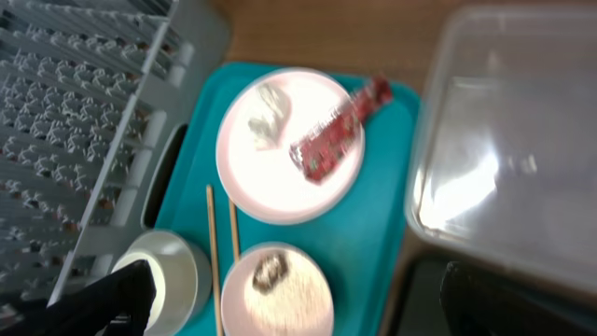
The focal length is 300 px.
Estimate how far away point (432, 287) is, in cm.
29.6
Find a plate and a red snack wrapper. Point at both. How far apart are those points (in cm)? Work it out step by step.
Plate: pixel (283, 200), depth ~ 36.3 cm
Red snack wrapper: pixel (318, 152), depth ~ 32.8 cm
Difference across the image ~ 6.8 cm
Depth difference = 36.3 - 32.8 = 3.5 cm
Distance = sqrt(difference across the image**2 + depth difference**2) = sqrt(6.8**2 + 3.5**2) = 7.6 cm
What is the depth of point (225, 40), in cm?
44.2
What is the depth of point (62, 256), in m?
0.458
